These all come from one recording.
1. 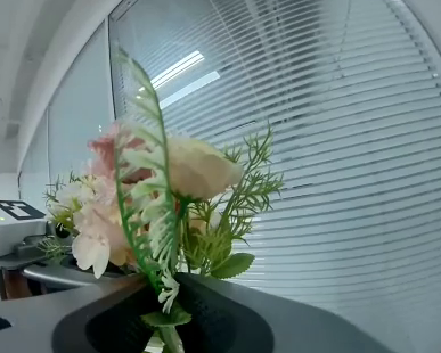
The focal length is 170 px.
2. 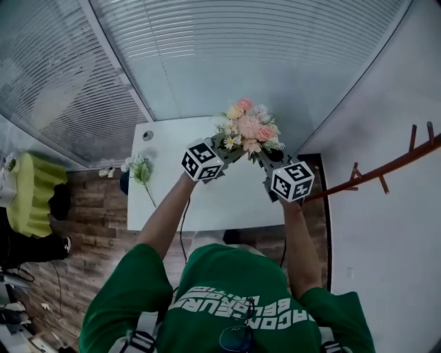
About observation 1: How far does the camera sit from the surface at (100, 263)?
~3.4 inches.
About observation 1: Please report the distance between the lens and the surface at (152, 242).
~3.4 inches.
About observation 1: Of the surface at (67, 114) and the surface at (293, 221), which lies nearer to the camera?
The surface at (293, 221).
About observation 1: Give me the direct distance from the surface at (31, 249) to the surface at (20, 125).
~165.8 inches.
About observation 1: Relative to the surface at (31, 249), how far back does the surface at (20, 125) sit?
~71.4 inches.
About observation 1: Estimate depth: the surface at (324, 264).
~15.1 inches.
